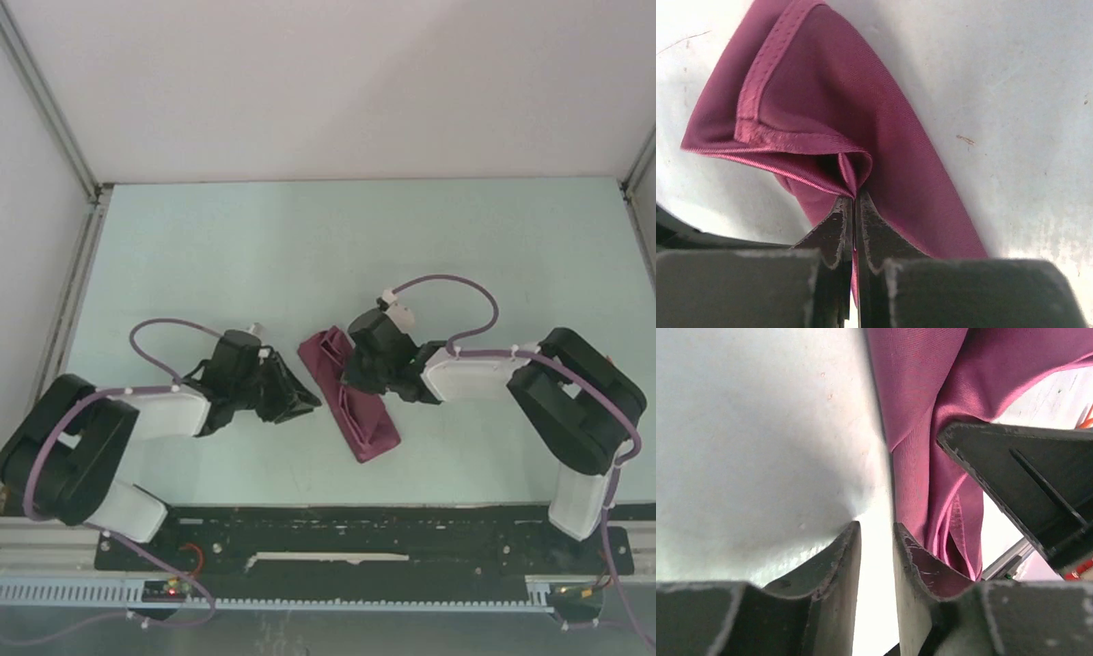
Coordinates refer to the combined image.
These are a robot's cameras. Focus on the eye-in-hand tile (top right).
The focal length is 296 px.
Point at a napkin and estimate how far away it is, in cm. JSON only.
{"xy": [853, 88], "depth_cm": 13.2}
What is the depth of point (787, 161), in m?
0.13
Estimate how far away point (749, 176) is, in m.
0.21
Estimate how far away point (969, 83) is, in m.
0.11
